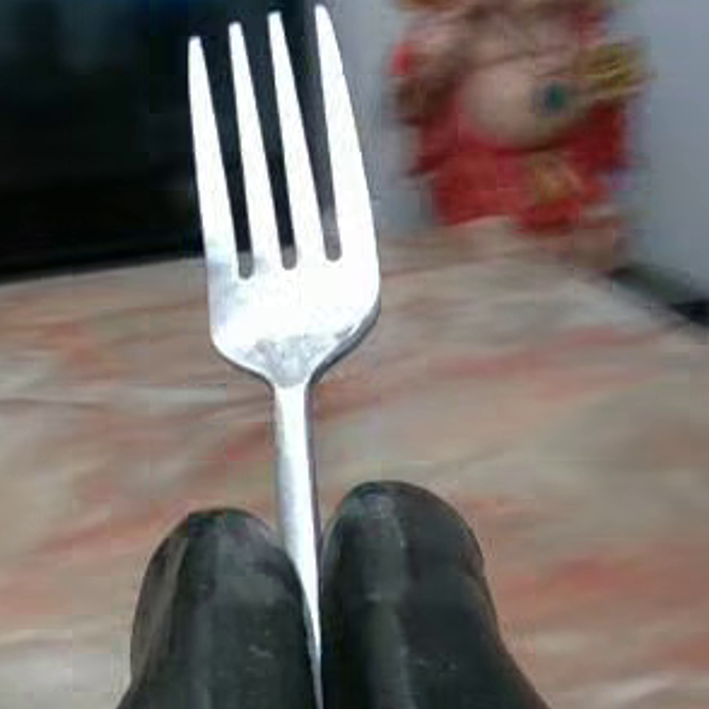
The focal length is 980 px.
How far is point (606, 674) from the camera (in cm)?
29.8
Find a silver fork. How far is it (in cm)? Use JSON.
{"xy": [283, 319], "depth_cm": 12.6}
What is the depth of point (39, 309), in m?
0.81
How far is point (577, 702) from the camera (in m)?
0.29
